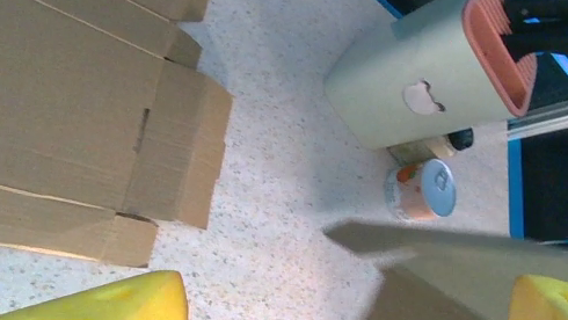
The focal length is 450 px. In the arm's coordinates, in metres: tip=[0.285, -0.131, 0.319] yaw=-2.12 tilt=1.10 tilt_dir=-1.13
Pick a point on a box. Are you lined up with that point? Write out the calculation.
Box: pixel (97, 133)
Spot straight below the gripper: (5, 297)
Offset right in the picture: about 0.033 m
Offset up in the picture: about 0.123 m
Picture right, in the arm's axes = (cos(yaw), sin(yaw)) = (cos(-2.12), sin(-2.12)) = (-0.522, -0.853)
Picture up, in the arm's axes = (-sin(yaw), cos(yaw)) = (0.853, -0.522)
Move = offset right * picture right + offset up * picture up = 0.033 * (-0.522, -0.853) + 0.123 * (0.853, -0.522) = (0.088, -0.092) m
New position = tip + move = (0.285, -0.131) + (0.088, -0.092) = (0.373, -0.223) m
Length of the move = sqrt(0.088^2 + (-0.092)^2) = 0.127 m
Lined up (within 0.02 m)? 0.127 >= 0.02, so no
